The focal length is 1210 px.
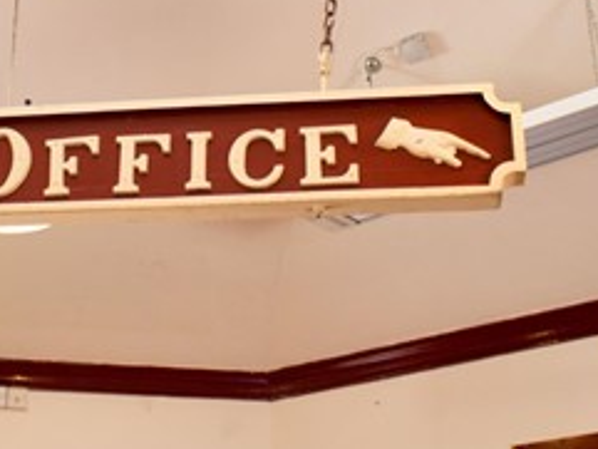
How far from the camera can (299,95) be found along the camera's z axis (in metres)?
2.17

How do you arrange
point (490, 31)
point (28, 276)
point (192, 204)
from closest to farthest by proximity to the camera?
point (192, 204) < point (490, 31) < point (28, 276)

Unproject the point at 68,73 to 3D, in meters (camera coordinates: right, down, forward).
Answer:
(-0.93, -0.61, 4.79)

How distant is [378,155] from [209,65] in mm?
2840

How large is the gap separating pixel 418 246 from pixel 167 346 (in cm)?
147

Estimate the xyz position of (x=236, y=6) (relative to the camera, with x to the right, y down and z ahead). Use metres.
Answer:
(-0.24, -0.84, 4.59)

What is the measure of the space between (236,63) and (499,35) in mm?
1025

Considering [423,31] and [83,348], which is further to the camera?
[83,348]

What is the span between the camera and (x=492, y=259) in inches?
220

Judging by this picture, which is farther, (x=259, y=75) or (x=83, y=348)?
(x=83, y=348)

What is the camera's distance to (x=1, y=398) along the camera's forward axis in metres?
6.10

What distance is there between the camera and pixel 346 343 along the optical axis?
6.26 metres

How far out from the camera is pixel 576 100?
3883mm

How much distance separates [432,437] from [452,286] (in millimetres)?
751

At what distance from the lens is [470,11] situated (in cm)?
454

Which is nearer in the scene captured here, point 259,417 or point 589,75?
point 589,75

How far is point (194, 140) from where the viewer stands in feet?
7.04

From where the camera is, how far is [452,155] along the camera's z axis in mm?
2081

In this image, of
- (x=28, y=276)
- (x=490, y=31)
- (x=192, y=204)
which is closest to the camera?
(x=192, y=204)

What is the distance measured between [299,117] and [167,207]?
28cm

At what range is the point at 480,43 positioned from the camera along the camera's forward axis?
15.3 feet

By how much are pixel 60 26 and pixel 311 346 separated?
243 cm

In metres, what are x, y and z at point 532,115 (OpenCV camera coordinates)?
(0.73, -0.35, 3.94)
